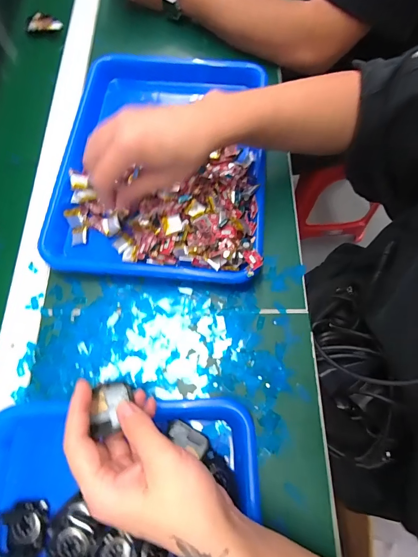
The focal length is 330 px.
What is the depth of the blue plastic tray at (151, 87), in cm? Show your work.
Opposite edges: (43, 221), (264, 220)
Physical size ≈ 28.5 cm
Size in pixels = √((264 - 43)² + (221 - 220)²) = 221 px
Depth = focal length × physical size / size in pixels = 330 × 28.5 / 221 = 42.6 cm
